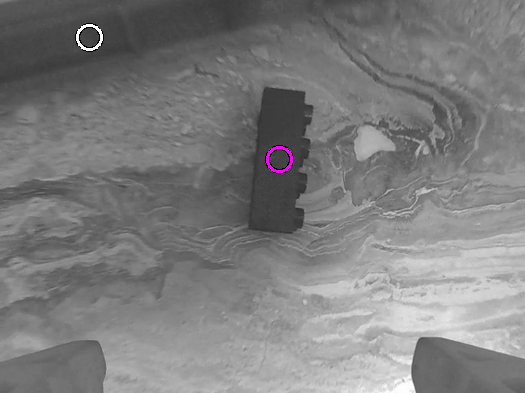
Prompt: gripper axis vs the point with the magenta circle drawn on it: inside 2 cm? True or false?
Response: false

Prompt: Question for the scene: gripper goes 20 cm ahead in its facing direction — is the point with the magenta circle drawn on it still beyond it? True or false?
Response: false

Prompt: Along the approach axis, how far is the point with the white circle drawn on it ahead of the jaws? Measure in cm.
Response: 9.2 cm

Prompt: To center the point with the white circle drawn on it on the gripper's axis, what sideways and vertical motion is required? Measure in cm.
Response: left 6.7 cm; up 7.6 cm

